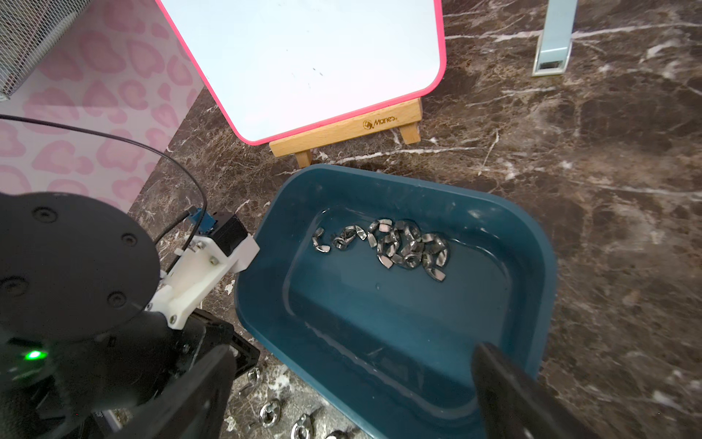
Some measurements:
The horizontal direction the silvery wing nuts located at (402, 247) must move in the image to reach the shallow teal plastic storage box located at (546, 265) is right.
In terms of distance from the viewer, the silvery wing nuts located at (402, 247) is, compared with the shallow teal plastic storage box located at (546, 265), farther.
